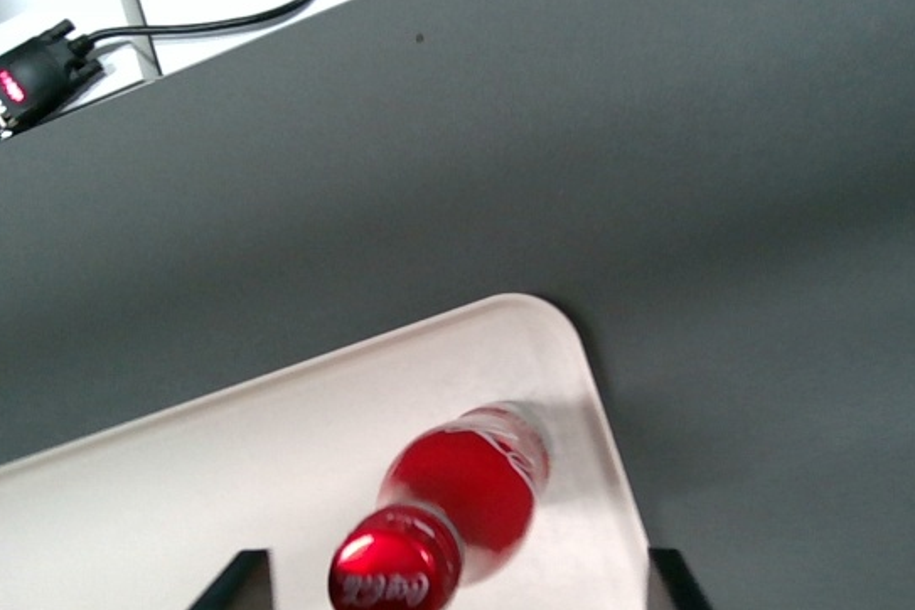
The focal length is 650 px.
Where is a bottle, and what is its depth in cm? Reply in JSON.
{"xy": [449, 521], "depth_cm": 16.3}
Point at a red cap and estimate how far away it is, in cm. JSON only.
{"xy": [393, 575], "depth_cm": 14.6}
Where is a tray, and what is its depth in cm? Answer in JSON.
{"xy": [86, 541], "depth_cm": 34.1}
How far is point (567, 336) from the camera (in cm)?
31.6
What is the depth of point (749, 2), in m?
0.31
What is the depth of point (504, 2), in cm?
32.5
